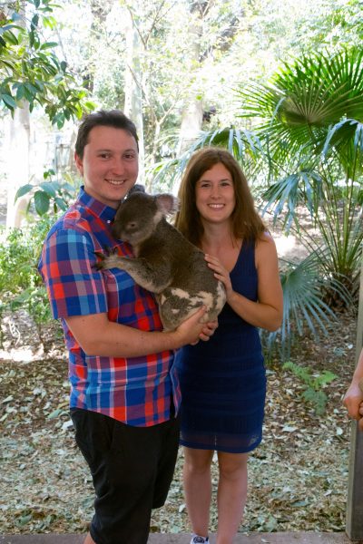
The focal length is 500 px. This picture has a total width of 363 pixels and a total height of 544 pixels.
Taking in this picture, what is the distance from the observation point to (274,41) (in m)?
10.6

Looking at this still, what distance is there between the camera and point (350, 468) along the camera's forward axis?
2.23m

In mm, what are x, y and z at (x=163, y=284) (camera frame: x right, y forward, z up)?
(-62, 1765, -43)

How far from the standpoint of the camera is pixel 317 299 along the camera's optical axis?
12.5ft

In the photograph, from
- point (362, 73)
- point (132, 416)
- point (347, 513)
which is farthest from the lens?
point (362, 73)

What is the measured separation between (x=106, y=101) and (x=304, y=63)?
9.57m

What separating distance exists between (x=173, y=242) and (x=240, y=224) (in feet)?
0.91

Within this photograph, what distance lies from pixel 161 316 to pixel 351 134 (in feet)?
8.61

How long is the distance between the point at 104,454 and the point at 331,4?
9.73m

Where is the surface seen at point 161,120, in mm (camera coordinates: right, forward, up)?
(-355, 9164, 2764)

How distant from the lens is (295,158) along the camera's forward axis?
4285 millimetres

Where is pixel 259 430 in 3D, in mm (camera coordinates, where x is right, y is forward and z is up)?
(313, 2008, -631)

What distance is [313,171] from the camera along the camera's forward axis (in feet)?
12.9

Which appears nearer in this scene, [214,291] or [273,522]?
[214,291]

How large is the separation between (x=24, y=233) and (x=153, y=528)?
3.80 metres

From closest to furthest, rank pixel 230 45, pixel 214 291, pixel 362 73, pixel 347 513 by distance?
pixel 214 291, pixel 347 513, pixel 362 73, pixel 230 45

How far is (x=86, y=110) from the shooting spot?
277 cm

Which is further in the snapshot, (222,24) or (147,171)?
(222,24)

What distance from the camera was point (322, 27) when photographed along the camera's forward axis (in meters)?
9.16

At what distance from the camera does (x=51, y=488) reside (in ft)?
9.59

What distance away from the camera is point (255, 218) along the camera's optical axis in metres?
1.99

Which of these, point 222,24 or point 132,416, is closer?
point 132,416

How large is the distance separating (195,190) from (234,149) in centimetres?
171
